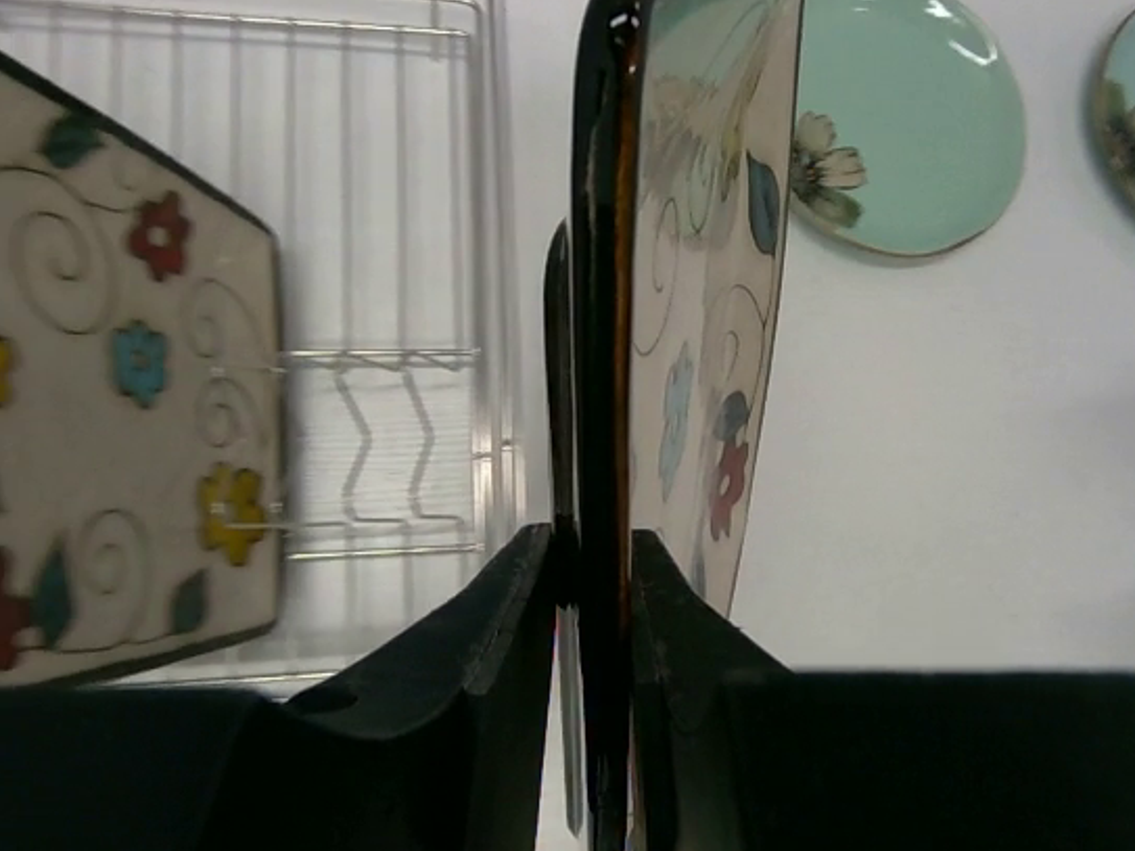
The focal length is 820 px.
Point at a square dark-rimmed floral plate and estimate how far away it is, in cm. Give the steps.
Pixel: (122, 392)
Endpoints: (122, 128), (122, 672)
Apparent size = 672 - 128 = 544 px
Physical size: about 21.1 cm
Depth = focal length * physical size / apparent size = 820 * 21.1 / 544 = 31.8 cm
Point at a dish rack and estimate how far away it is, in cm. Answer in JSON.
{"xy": [318, 74], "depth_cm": 48.0}
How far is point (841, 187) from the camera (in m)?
0.531
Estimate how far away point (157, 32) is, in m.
0.463
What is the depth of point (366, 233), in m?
0.475
